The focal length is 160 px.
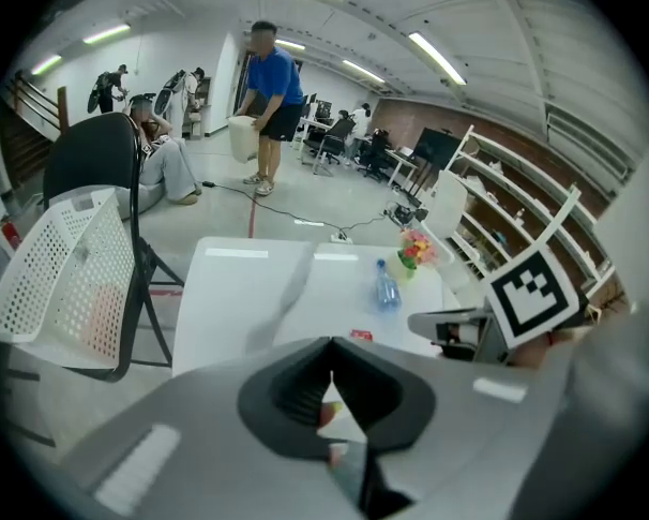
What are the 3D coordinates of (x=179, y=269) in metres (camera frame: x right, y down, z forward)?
(-0.811, 0.058, 0.729)

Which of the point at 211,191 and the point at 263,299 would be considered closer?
the point at 263,299

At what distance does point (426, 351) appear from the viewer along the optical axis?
0.395m

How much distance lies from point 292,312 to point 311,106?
3365mm

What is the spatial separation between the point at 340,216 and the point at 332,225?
24.9 centimetres

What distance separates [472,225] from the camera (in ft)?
7.347

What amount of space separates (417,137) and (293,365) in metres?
5.184

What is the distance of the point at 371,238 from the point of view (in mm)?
1561

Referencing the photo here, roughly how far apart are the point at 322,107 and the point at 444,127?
2902 millimetres

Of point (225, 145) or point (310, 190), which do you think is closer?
point (310, 190)

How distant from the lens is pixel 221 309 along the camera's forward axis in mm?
313

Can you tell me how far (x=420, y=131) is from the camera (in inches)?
123.31

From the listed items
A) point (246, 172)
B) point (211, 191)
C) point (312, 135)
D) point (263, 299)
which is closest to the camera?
point (263, 299)

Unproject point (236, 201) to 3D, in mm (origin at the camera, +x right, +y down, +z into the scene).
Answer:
(-787, -520, 1285)

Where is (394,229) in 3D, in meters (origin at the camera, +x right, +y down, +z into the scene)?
(0.879, -0.376, 1.905)

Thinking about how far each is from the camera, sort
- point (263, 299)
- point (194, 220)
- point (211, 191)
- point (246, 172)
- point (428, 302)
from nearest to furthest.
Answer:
point (263, 299) < point (428, 302) < point (194, 220) < point (211, 191) < point (246, 172)

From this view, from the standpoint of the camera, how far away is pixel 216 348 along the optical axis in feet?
0.846

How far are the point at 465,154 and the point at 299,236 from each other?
3.083 metres

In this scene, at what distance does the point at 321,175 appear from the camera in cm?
244.6

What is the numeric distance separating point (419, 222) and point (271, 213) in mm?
2370

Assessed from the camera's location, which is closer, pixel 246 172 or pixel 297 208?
pixel 297 208

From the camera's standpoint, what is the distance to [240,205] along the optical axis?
1.265 metres

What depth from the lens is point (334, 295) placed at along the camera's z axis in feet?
1.448
